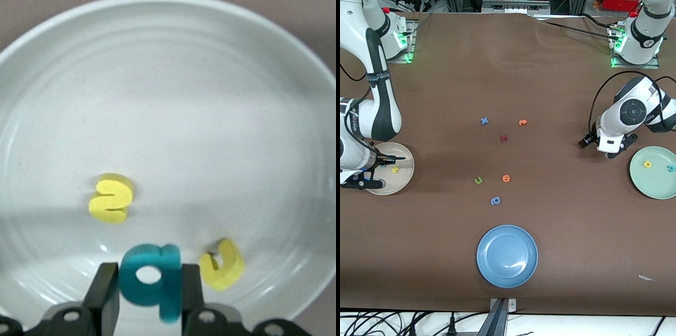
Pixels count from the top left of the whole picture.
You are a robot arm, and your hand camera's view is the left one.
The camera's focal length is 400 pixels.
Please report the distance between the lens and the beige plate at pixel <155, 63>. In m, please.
The beige plate at pixel <155, 63> sits about 0.179 m away.
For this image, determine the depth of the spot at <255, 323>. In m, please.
0.229 m from the camera.
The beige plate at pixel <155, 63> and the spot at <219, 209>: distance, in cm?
Close to 8.6 cm.
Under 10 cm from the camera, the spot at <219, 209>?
No
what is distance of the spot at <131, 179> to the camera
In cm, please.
Depth: 20.4 cm.
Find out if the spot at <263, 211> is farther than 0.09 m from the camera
Yes
